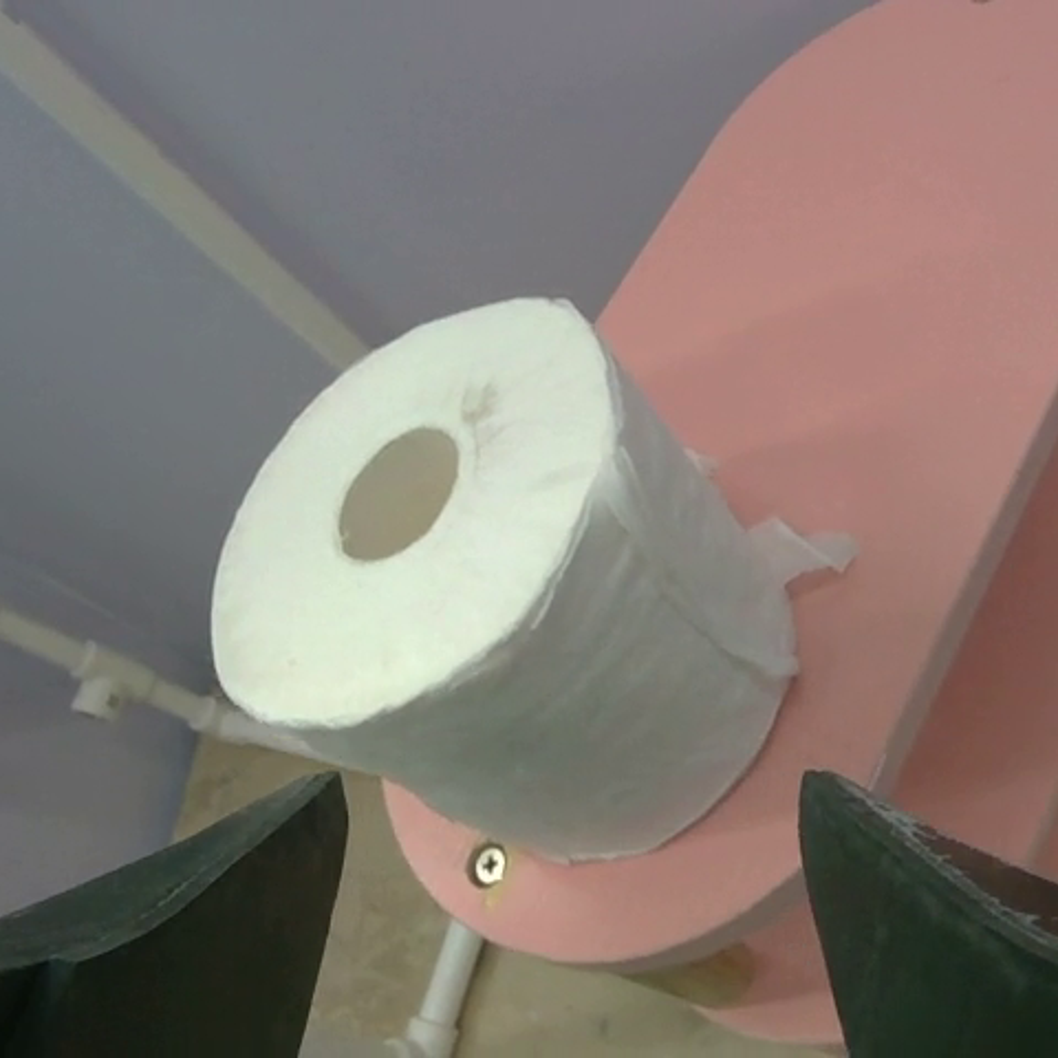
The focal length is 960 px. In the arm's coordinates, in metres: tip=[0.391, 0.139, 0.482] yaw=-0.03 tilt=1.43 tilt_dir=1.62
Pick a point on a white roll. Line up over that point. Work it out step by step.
White roll: at (501, 605)
Where the gripper would land: (812, 944)
Error right in the image ~ -0.016 m
Error up in the image ~ 0.040 m
Image right, in the arm's axes = (cos(yaw), sin(yaw)) = (cos(-0.03), sin(-0.03)) = (1.000, -0.030)
Image up, in the arm's axes = (-sin(yaw), cos(yaw)) = (0.030, 1.000)
Move = error right * image right + error up * image up = -0.016 * (1.000, -0.030) + 0.040 * (0.030, 1.000) = (-0.015, 0.040) m
Target = tip + move = (0.391, 0.139) + (-0.015, 0.040) = (0.376, 0.179) m
Distance to move = sqrt((-0.015)**2 + 0.040**2) = 0.043 m
Already lined up (within 0.02 m)? 0.043 >= 0.02, so no
